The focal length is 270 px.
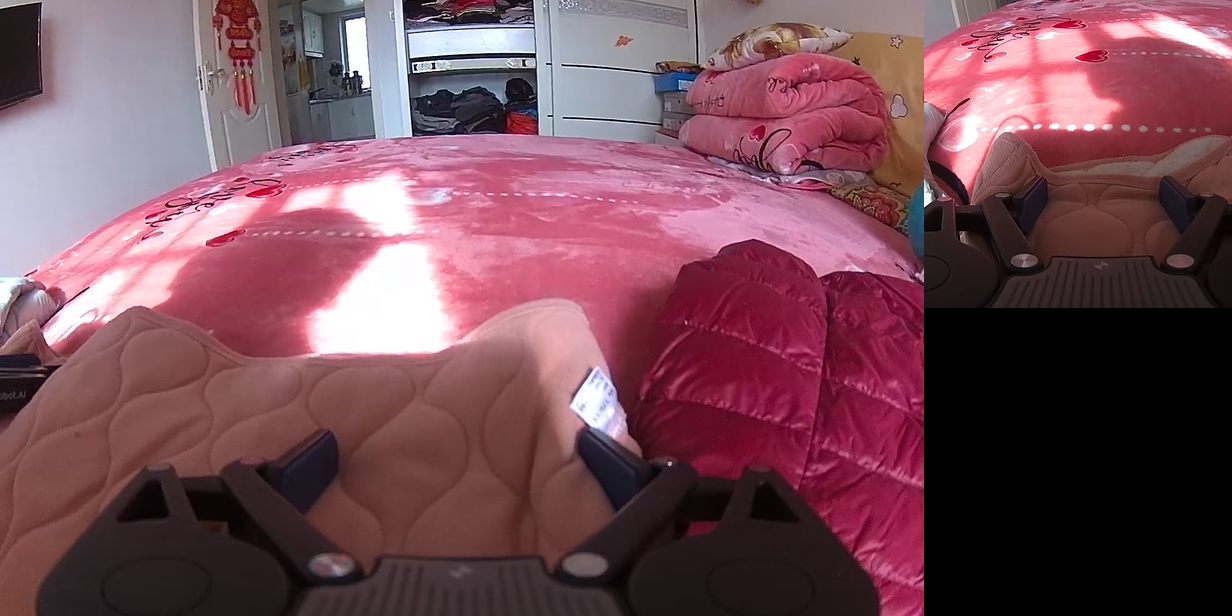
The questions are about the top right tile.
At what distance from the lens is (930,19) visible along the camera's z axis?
1.617 m

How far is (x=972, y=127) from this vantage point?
0.878ft

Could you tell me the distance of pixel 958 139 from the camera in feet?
0.835

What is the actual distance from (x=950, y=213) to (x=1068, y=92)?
234 millimetres

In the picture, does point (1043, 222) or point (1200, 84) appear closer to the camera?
point (1043, 222)

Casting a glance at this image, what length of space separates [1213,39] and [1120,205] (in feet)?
1.368

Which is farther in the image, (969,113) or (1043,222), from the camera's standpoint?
(969,113)

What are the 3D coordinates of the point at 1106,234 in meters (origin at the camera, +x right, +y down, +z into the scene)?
(0.013, 0.038, 0.121)

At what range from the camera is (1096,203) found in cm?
13.5

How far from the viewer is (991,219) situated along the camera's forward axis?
0.281 feet

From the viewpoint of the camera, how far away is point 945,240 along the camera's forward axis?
0.069 meters

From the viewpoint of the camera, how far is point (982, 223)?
0.094m

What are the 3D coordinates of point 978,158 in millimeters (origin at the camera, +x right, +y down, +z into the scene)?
(-88, 6, 227)

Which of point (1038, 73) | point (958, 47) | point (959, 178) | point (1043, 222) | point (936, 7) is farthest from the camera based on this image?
point (936, 7)

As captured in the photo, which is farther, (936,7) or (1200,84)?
(936,7)

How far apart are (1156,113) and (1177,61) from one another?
13.9 centimetres

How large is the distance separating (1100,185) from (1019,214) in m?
0.048

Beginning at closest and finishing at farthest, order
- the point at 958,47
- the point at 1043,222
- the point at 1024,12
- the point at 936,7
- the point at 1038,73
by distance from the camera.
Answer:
the point at 1043,222
the point at 1038,73
the point at 958,47
the point at 1024,12
the point at 936,7

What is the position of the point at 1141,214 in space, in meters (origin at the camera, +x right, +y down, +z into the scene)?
(0.030, 0.030, 0.126)

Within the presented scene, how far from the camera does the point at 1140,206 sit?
13.0 cm

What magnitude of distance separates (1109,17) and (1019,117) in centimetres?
44.0

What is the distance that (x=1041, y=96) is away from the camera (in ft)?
0.974

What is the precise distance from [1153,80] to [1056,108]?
120 millimetres
